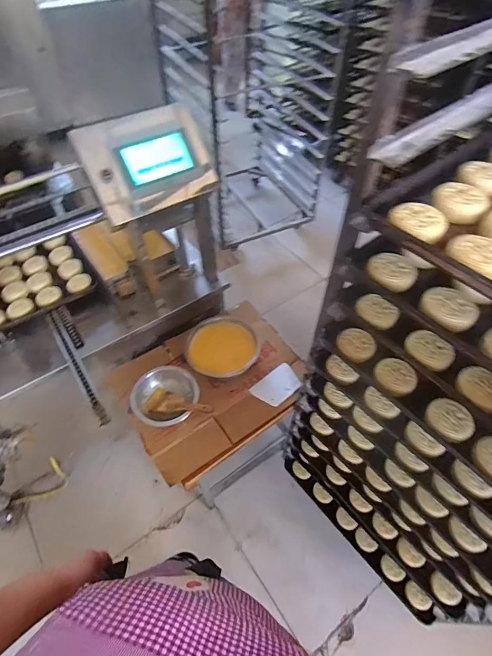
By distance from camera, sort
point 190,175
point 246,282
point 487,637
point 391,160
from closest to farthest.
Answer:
point 391,160, point 190,175, point 487,637, point 246,282

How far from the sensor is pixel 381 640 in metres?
1.152

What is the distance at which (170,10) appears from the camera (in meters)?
1.921

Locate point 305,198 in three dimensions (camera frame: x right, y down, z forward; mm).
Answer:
(387, -834, 2332)

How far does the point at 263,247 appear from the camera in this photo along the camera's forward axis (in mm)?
2349

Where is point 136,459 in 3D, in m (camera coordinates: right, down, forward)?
(-0.442, 0.532, 1.464)

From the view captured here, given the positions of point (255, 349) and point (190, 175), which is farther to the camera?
point (255, 349)

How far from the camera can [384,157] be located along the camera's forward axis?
445 mm

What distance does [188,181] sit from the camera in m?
0.981

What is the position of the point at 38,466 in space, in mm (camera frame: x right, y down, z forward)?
(-810, 540, 1410)

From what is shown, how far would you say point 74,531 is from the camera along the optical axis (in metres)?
1.355

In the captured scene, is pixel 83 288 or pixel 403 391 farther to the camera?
pixel 83 288

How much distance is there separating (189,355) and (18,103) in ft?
4.780

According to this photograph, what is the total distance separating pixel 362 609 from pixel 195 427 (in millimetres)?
878

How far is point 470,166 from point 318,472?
93.4 centimetres

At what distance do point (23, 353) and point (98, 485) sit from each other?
25.58 inches

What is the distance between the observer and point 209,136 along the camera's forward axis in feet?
5.526

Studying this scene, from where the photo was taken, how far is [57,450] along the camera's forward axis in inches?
56.48

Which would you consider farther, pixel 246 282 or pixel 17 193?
pixel 246 282

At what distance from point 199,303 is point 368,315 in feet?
2.300

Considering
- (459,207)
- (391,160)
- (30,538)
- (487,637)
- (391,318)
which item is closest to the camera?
(391,160)

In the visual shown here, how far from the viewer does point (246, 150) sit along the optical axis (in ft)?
8.649

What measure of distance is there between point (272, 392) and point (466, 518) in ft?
1.799
